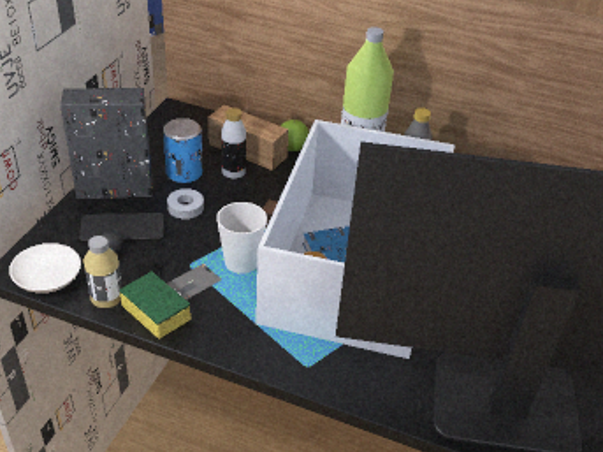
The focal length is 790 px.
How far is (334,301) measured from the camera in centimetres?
124.1

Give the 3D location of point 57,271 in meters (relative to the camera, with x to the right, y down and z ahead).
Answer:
(-0.430, 0.080, 1.383)

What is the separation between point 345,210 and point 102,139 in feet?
1.573

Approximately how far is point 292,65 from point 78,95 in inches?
18.79

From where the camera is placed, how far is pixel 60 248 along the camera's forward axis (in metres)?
1.400

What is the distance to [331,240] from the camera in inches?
57.27

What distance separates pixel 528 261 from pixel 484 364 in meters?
0.295

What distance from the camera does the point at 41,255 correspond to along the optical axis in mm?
1397

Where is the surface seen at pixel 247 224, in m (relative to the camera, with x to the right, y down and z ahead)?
(-0.098, -0.003, 1.422)

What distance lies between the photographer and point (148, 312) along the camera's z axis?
1273 millimetres

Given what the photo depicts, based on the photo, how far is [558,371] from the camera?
126.4 cm

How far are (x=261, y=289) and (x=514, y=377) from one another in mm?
410

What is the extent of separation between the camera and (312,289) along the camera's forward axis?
1237 mm

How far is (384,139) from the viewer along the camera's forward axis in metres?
1.480

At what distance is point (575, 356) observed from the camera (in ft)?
3.697

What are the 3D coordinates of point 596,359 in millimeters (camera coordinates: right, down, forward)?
(420, 190, 1126)
